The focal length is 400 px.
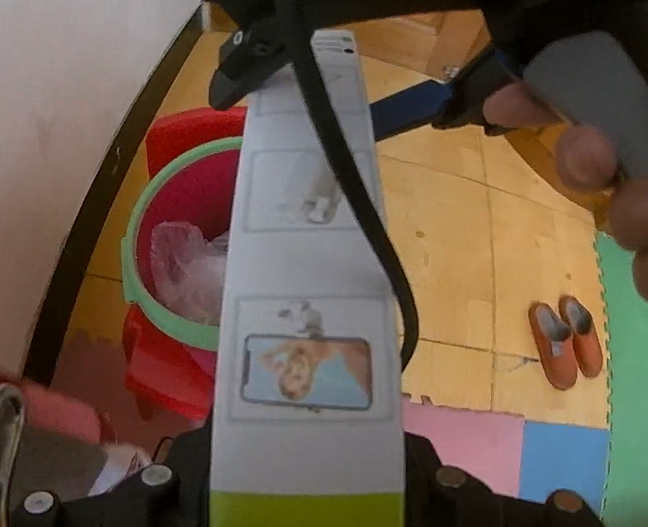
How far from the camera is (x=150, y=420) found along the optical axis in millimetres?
709

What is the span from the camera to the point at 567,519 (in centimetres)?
5.7

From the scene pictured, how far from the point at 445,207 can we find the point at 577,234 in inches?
19.96

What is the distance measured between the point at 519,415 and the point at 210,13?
154.4cm

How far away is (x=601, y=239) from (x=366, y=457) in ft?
4.667

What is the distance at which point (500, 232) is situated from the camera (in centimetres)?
105.1

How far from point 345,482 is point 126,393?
0.797m

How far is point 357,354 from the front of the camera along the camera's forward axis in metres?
0.083

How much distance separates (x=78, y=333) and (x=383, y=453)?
870 millimetres

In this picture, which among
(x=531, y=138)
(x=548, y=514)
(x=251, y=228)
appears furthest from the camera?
(x=531, y=138)

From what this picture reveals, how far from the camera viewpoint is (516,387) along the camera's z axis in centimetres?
88.6

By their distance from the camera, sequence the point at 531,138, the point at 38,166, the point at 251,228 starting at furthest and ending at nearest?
the point at 531,138, the point at 38,166, the point at 251,228

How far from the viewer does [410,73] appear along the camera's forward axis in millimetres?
1297

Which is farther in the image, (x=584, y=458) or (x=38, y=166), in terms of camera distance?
(x=584, y=458)

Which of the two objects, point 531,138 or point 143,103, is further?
point 531,138

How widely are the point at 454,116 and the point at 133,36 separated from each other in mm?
917

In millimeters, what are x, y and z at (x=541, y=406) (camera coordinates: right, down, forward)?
(564, 352, 880)

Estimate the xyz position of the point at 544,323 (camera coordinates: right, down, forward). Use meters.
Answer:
(0.579, 0.145, 0.939)

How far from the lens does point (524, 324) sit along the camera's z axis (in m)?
0.955

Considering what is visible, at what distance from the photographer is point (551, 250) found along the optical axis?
107.1 centimetres

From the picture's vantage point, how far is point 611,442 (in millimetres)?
854

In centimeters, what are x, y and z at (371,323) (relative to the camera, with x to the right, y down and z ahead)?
(1.0, 1.3, 8.6)

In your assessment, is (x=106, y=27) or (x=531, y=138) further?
(x=531, y=138)
